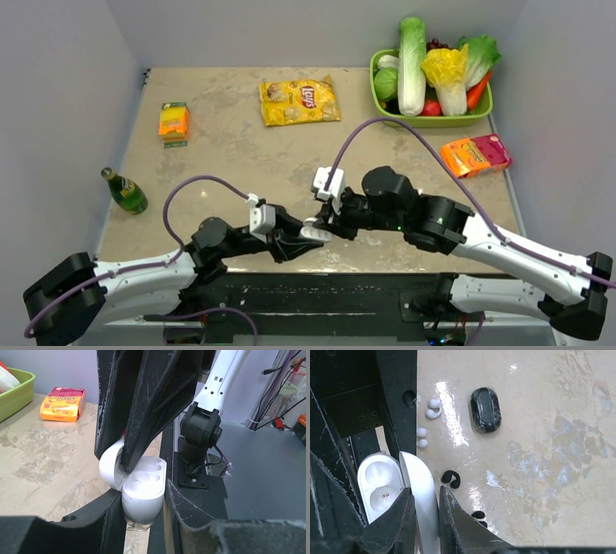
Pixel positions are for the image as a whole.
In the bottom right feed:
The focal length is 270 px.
Input: what sideways move puts the gripper in line with the raised lid at (425,517) in metres? Leave out the unit. Use signs: + is left.
Output: 0.001
